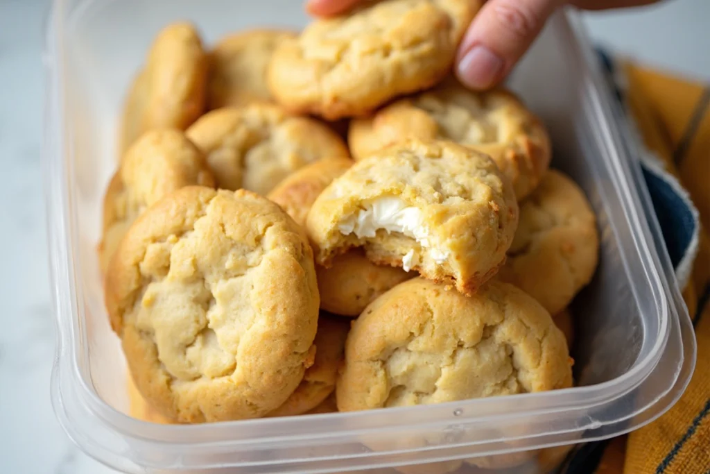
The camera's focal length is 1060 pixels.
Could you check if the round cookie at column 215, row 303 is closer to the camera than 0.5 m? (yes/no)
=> yes
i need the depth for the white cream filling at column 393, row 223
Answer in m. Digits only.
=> 0.283
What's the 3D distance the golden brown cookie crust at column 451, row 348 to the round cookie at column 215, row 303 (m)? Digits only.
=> 0.066
